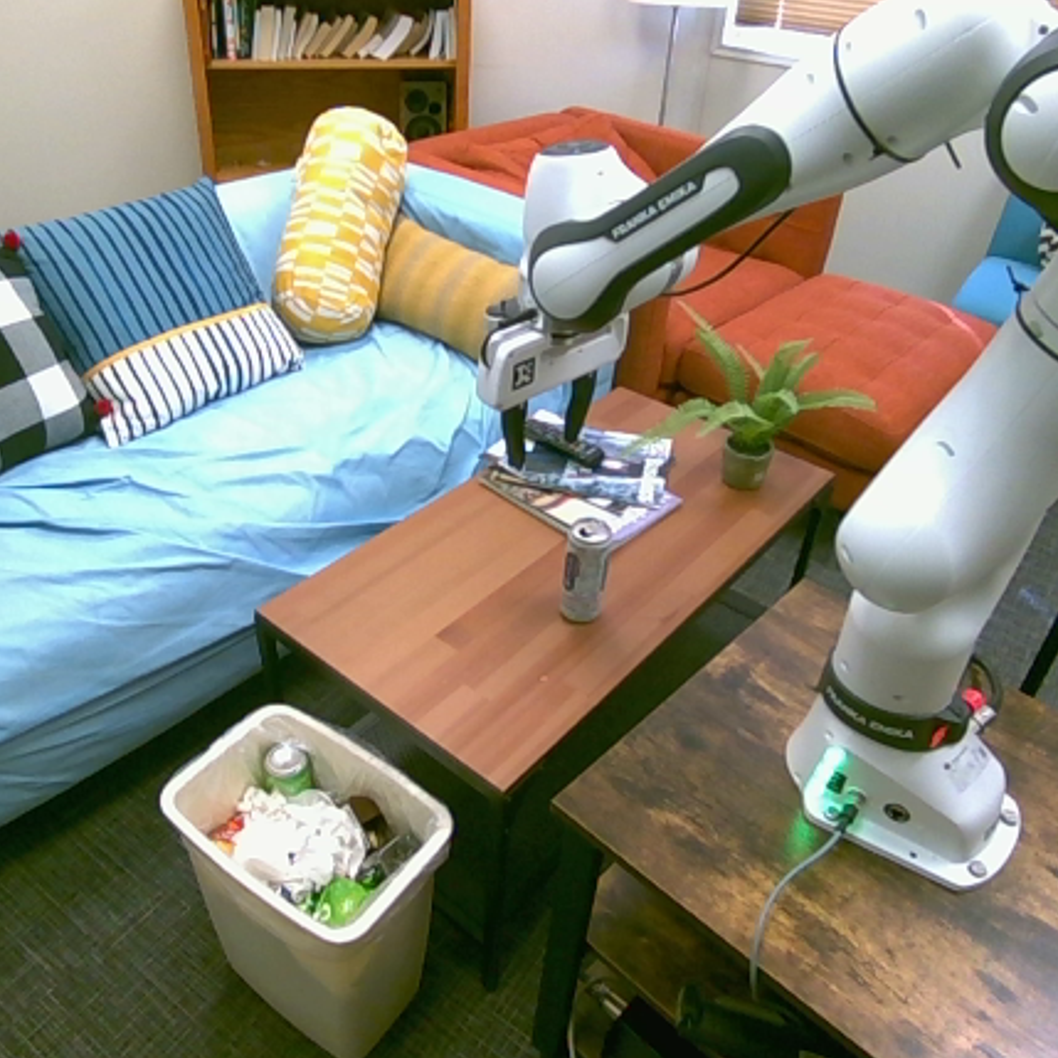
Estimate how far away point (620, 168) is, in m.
0.913
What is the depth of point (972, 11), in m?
0.623
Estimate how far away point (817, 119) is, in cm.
70.6
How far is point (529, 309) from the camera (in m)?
1.000
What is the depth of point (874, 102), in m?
0.678
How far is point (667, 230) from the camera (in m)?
0.779
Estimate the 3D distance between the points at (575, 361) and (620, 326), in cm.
6.8
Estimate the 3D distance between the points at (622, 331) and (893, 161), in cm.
40.1
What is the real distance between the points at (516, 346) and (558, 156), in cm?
18.5
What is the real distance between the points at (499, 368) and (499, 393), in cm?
2.8
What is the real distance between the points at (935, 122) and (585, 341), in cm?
43.8
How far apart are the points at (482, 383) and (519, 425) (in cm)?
7.6
